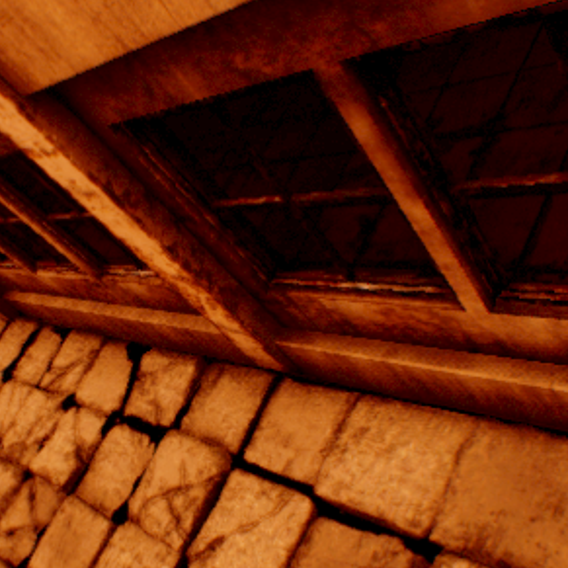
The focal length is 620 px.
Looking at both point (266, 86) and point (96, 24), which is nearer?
point (96, 24)

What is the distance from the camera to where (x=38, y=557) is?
5039 millimetres

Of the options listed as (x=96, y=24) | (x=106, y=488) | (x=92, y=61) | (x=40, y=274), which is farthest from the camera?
(x=40, y=274)

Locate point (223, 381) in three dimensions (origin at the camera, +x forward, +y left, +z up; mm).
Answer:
(5280, 532, -848)

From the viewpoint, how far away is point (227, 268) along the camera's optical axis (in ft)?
13.9

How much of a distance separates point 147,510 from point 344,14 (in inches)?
152

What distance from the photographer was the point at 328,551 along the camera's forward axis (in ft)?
12.6

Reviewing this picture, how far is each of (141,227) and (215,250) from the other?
0.54 meters

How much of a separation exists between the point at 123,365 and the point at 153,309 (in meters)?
0.84

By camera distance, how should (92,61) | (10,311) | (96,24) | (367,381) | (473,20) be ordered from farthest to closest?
(10,311) > (367,381) > (92,61) > (96,24) > (473,20)

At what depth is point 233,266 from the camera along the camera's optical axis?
4.17m

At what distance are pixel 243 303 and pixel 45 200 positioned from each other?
5825 mm

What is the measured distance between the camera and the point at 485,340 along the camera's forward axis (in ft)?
11.8

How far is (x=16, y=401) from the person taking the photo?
687 cm

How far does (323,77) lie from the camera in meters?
2.44

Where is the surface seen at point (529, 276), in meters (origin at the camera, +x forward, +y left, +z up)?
(3.91, -1.34, 0.01)

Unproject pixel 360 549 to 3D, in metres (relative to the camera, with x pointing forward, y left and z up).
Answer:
(3.76, -0.45, -1.62)

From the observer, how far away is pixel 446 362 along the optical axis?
3.84 metres

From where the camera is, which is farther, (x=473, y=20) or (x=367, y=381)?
(x=367, y=381)

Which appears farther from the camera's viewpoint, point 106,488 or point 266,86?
point 106,488

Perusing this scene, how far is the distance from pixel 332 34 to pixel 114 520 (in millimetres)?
4128

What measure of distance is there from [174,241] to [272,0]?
1.94 m

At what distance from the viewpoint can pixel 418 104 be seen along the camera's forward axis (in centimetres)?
544
